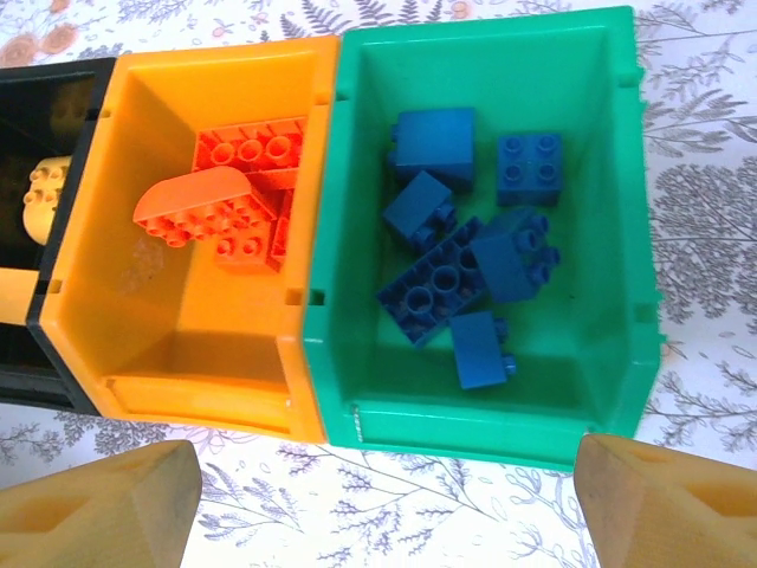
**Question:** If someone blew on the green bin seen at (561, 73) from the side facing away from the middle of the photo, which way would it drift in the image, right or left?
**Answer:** left

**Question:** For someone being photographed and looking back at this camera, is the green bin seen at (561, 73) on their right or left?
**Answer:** left

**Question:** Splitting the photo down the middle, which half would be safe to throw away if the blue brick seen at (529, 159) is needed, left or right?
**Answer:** left

